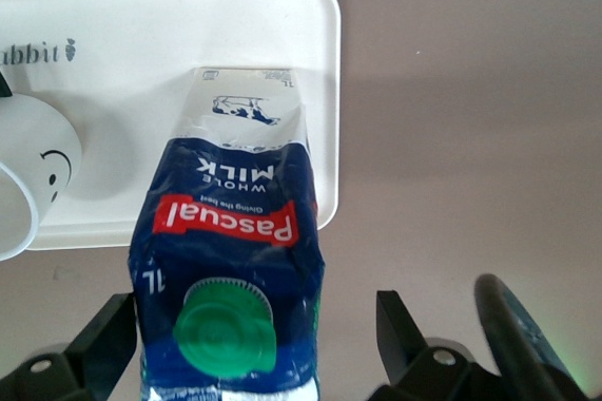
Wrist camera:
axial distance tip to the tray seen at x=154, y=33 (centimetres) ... 14.3
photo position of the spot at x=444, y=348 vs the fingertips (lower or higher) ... lower
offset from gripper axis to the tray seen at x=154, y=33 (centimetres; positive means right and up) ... -8.0, 12.7
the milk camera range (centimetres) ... 13.1
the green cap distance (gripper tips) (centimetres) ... 4.1
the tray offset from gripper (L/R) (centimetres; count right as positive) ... -8.0
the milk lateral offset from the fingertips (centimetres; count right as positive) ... -0.7
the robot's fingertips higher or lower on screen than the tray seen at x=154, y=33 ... lower
